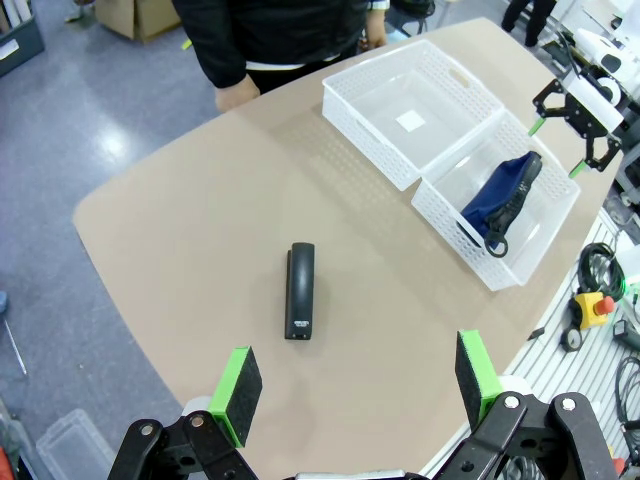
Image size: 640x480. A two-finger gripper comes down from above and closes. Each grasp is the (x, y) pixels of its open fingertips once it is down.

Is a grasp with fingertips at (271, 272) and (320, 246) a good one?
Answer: Yes

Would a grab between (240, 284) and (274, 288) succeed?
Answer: No

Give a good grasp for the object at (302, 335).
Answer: [[279, 292], [319, 295]]

